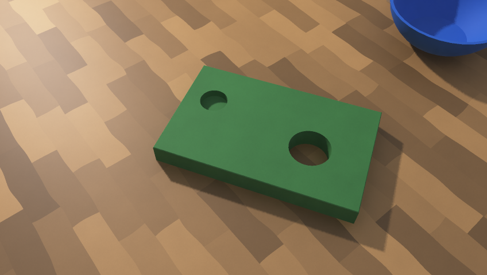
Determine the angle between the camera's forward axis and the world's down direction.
roughly 38 degrees
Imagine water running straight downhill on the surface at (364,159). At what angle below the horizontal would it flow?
roughly 0 degrees
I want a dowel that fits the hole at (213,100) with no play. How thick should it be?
roughly 1 in
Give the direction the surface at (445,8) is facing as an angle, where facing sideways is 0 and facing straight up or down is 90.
roughly 45 degrees
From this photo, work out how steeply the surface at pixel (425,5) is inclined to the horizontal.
roughly 46 degrees
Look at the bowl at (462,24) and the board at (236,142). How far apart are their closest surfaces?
roughly 3 in
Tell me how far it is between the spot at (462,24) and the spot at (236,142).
roughly 11 in
